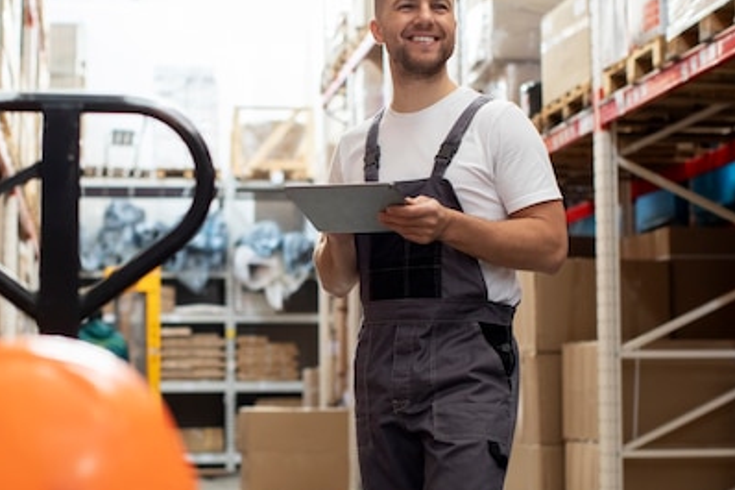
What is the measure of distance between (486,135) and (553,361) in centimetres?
482

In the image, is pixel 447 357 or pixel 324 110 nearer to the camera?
pixel 447 357

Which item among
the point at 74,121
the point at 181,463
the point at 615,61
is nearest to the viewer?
the point at 181,463

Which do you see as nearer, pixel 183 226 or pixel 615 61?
pixel 183 226

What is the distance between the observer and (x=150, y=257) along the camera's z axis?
2002 millimetres

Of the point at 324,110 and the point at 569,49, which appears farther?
the point at 324,110

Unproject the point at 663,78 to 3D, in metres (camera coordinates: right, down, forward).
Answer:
(1.35, -0.76, 6.18)

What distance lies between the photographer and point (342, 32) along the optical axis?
12.1 m

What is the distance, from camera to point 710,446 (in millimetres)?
6978

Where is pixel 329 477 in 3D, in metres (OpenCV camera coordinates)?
(-0.30, 1.87, 10.65)

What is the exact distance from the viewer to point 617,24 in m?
6.66

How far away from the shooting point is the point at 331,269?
11.0ft

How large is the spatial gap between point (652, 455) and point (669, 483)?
28 cm

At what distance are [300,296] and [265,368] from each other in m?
1.32

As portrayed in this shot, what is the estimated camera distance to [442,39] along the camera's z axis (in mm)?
3260

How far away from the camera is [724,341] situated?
7066 millimetres

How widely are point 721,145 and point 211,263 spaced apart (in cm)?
836

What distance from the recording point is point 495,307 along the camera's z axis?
310cm

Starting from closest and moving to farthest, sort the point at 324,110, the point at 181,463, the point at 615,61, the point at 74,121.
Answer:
the point at 181,463 → the point at 74,121 → the point at 615,61 → the point at 324,110

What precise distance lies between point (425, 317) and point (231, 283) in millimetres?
13234

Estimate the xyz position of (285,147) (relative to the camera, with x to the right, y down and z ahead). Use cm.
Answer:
(-101, -120, 1638)

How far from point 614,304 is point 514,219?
380 cm

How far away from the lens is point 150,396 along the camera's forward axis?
1.23m
